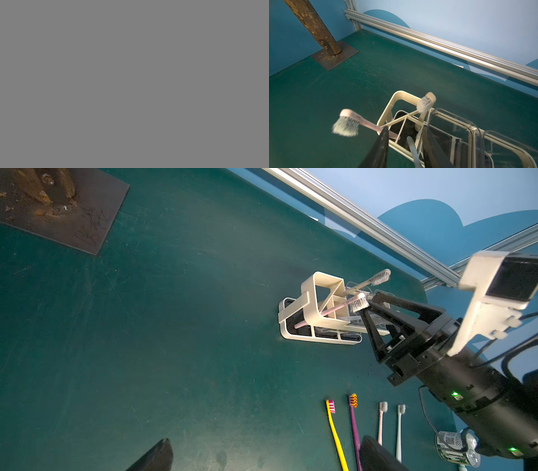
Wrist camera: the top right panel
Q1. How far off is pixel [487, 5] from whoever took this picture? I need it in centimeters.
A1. 26.8 cm

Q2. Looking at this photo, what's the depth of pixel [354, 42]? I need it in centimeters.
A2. 48.3 cm

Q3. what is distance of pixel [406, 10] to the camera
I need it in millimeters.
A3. 402 mm

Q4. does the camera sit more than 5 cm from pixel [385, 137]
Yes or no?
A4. yes

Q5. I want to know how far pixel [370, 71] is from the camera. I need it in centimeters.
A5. 36.8 cm

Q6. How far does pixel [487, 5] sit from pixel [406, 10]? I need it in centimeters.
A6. 27.8 cm

